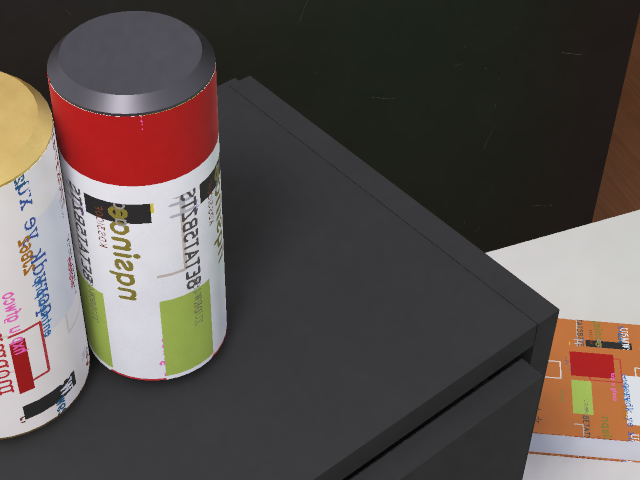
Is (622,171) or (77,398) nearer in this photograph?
(77,398)

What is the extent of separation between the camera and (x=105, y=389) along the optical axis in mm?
482

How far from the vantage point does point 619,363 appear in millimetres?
1058

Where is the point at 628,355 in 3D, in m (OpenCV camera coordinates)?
(0.253, 0.095, 1.065)

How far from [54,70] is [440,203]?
1.206 metres

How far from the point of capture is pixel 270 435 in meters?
0.468

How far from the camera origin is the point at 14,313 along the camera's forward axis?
0.421 metres

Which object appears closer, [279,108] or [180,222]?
[180,222]

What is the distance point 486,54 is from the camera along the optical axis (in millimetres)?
1450

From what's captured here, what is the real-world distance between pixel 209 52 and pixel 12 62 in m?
0.853

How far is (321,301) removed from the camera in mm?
517

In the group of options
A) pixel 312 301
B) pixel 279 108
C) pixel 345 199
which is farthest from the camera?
pixel 279 108

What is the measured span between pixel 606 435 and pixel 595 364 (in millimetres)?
72

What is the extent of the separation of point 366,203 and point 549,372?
532mm

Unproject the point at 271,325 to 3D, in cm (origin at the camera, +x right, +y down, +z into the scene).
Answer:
(-1.9, 3.3, 50.7)

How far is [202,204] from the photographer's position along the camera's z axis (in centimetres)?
43.3

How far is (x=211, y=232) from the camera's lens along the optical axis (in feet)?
1.465

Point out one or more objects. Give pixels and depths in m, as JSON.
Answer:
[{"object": "can", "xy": [143, 190], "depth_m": 0.414}]
